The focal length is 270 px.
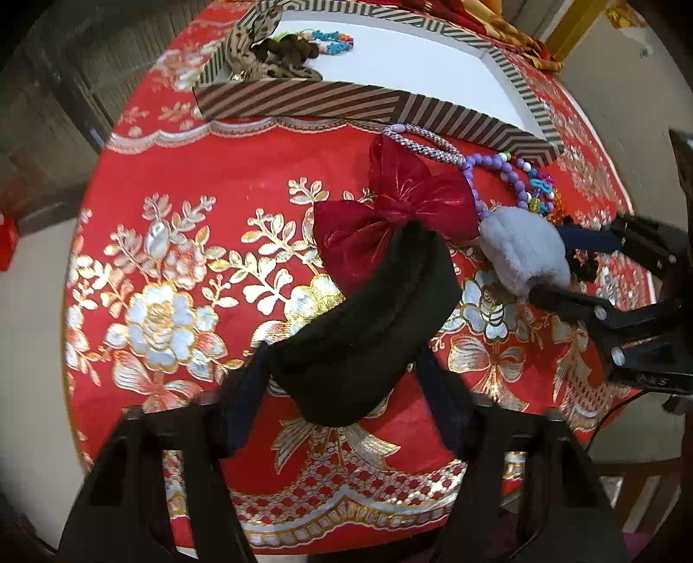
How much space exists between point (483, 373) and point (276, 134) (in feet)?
0.694

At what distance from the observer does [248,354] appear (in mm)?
130

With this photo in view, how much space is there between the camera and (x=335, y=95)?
0.488 ft

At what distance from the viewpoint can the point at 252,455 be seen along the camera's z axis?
0.117m

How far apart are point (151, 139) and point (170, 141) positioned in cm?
2.1

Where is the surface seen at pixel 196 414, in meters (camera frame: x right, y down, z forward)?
(-0.046, 0.041, 0.068)

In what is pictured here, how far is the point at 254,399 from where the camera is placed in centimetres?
8.9

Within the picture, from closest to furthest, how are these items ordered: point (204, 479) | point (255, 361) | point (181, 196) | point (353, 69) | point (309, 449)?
point (204, 479), point (255, 361), point (309, 449), point (181, 196), point (353, 69)

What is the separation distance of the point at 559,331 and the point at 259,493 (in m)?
0.242

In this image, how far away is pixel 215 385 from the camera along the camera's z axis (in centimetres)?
12.3

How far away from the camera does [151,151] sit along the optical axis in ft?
0.479

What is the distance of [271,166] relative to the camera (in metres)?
0.157

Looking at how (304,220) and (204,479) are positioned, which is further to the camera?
(304,220)

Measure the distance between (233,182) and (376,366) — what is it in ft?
0.446

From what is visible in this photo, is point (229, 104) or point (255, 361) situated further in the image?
point (229, 104)

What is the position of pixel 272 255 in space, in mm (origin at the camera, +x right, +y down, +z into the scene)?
(-39, -15, 144)

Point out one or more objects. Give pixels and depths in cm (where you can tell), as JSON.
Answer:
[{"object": "red flowered tablecloth", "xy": [181, 243], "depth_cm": 13.7}, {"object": "fuzzy black band", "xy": [368, 320]}, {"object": "dark red bow", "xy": [390, 207], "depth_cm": 13.8}]

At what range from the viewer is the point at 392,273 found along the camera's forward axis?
0.113 metres
